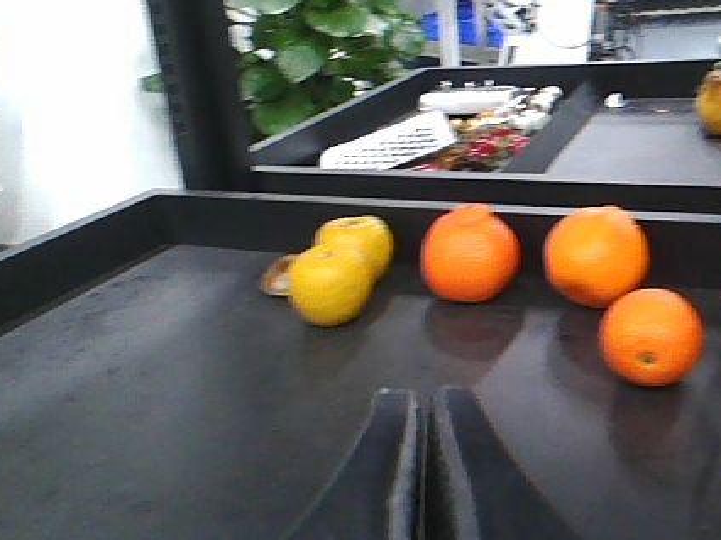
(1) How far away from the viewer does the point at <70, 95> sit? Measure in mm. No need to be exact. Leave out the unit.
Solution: 2562
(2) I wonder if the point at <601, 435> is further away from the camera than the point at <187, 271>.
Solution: No.
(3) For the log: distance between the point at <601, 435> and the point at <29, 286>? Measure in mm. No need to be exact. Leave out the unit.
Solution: 653
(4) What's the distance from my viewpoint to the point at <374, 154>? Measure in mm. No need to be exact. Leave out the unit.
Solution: 1312
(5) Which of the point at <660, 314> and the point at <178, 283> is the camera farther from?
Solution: point at <178, 283>
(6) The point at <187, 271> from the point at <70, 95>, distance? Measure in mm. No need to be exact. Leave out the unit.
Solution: 1753
